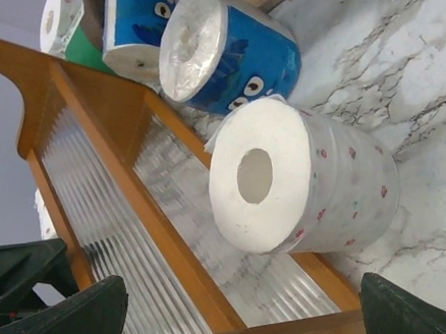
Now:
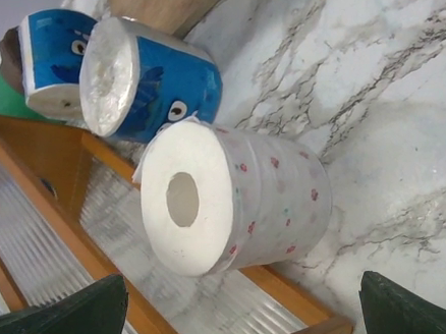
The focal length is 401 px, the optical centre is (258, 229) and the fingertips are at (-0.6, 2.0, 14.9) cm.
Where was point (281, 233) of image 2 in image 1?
[346, 225]
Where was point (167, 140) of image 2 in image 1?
[248, 114]
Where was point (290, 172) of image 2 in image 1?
[365, 165]
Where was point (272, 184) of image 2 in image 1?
[347, 175]
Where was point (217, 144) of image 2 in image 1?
[301, 125]
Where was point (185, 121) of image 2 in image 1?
[270, 98]
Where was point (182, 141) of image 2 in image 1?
[264, 117]
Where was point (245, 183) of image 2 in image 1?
[323, 169]
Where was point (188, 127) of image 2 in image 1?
[273, 105]
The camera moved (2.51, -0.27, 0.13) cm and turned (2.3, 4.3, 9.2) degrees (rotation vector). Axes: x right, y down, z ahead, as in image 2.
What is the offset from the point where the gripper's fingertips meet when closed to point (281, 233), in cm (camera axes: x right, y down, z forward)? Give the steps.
In image 1: (346, 225)
Lens distortion: small
Corrected for the turn = (346, 225) rotated by (-2.3, -4.3, -9.2) degrees = (315, 230)
Parallax in x = 315 - 281 = 34 px
Pixels from centre = 315 - 258 = 57 px
Depth = (focal length × move right - pixels from centre × move ahead) / parallax = (401 × 2.51 - 57 × 0.13) / 34 = (1006.51 - 7.41) / 34 = 999.1 / 34 = 29.4 cm
Right of the camera = (x - centre x) × depth / focal length = (281 - 258) × 29.4 / 401 = 1.7 cm
Down from the camera = (y - centre y) × depth / focal length = (233 - 229) × 29.4 / 401 = 0.3 cm
Offset = (right, down, depth) - fingertips = (1.7, 0.3, 29.4) - (-0.6, 2.0, 14.9) = (2.3, -1.7, 14.5) cm
Would closing now pinch that exact spot? no
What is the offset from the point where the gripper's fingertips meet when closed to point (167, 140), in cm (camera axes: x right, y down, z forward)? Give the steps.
In image 1: (248, 114)
Lens distortion: small
Corrected for the turn = (248, 114) rotated by (-2.3, -4.3, -9.2) degrees = (201, 136)
Parallax in x = 201 - 167 = 34 px
Pixels from centre = 201 - 258 = -57 px
Depth = (focal length × move right - pixels from centre × move ahead) / parallax = (401 × 2.51 - (-57) × 0.13) / 34 = (1006.51 - (-7.41)) / 34 = 1013.92 / 34 = 29.8 cm
Right of the camera = (x - centre x) × depth / focal length = (167 - 258) × 29.8 / 401 = -6.8 cm
Down from the camera = (y - centre y) × depth / focal length = (140 - 229) × 29.8 / 401 = -6.6 cm
Offset = (right, down, depth) - fingertips = (-6.8, -6.6, 29.8) - (-0.6, 2.0, 14.9) = (-6.2, -8.6, 14.9) cm
Would closing now pinch that exact spot? no
